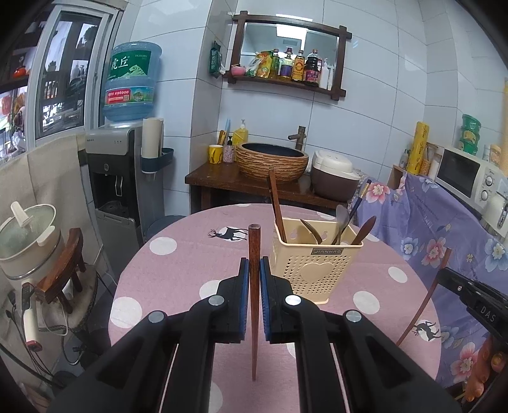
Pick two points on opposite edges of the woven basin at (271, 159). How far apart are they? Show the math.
Real span ≈ 34.5 cm
Edge pixels: (236, 157), (305, 168)
Apparent span = sqrt((305 - 236)^2 + (168 - 157)^2) = 70 px
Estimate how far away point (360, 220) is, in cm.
82.8
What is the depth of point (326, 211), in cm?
91.4
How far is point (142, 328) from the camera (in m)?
0.053
